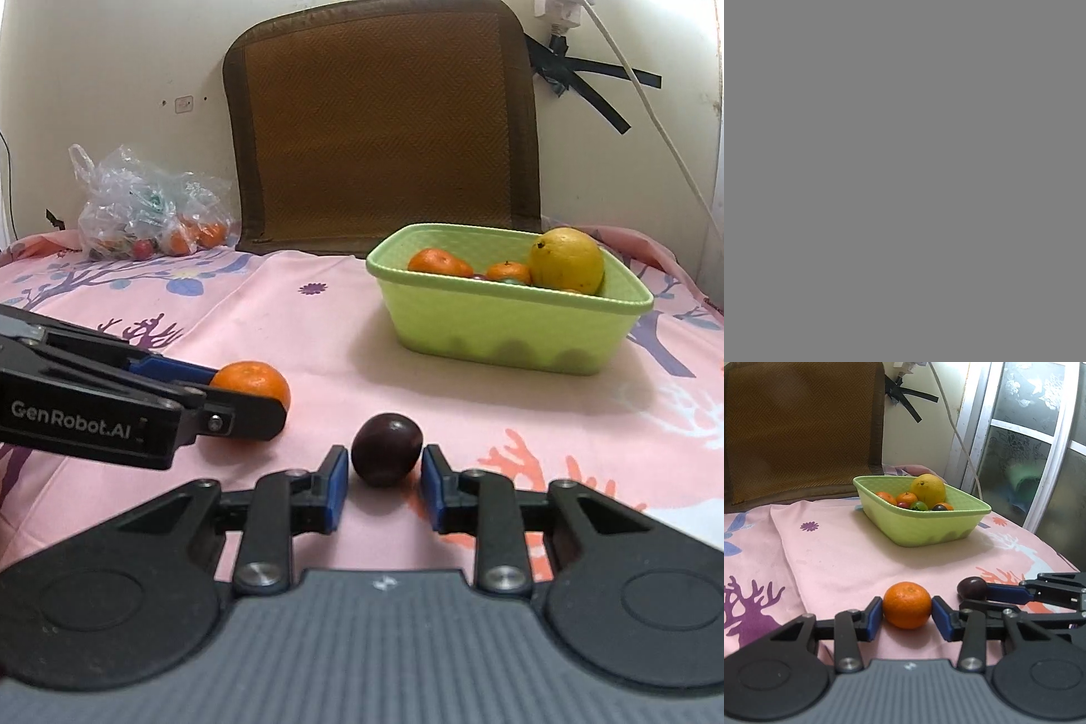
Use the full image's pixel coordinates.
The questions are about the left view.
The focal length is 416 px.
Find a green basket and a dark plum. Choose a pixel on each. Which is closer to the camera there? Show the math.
Green basket: at (509, 329), depth: about 21.0 cm
Dark plum: at (386, 450), depth: about 13.1 cm
Compare the depths: 13.1 < 21.0
Answer: dark plum
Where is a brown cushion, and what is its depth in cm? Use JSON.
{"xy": [381, 129], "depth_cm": 43.0}
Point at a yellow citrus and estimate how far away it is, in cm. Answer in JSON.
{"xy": [567, 260], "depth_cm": 27.0}
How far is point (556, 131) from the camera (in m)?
0.41
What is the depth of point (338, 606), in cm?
5.0
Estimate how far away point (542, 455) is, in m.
0.17
